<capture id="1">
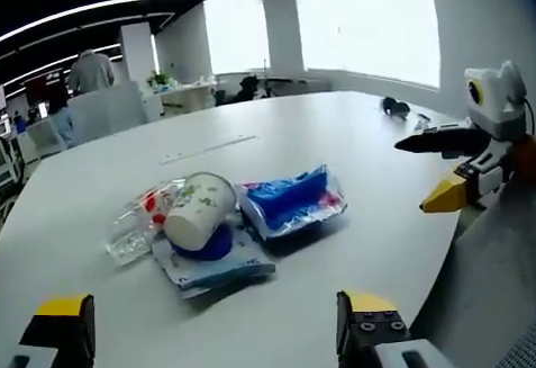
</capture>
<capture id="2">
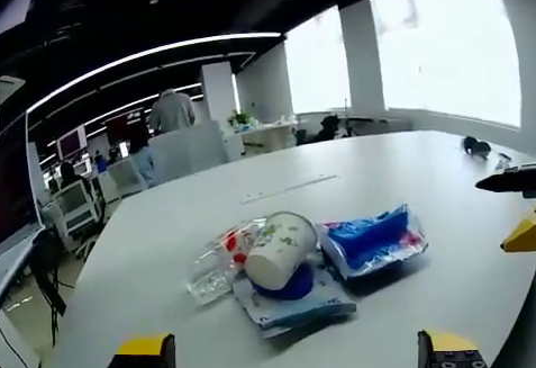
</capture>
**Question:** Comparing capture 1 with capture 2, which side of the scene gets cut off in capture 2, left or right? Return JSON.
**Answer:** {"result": "right"}

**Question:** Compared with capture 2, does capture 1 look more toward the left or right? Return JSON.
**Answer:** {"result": "right"}

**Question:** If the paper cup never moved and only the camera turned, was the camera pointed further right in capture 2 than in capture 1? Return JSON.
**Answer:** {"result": "no"}

